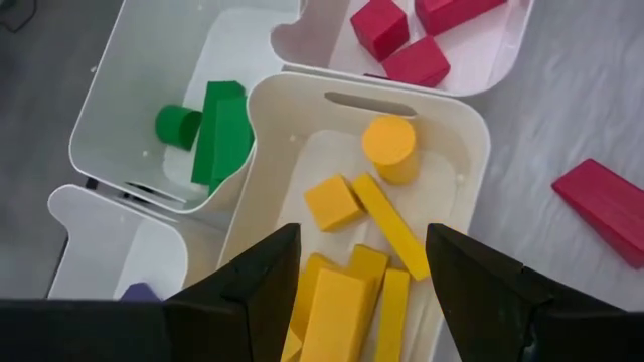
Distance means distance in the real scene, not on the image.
measured distance the point at 528,257 to the point at 98,259: 13.3 inches
camera-to-point at 547,252 distance: 8.1 inches
measured depth of the point at 528,257: 8.2 inches
measured distance the point at 121,72 to the point at 103,136: 2.1 inches
the point at 121,72 z-depth: 10.1 inches
farther from lens, the point at 591,149 or the point at 85,37: The point at 85,37
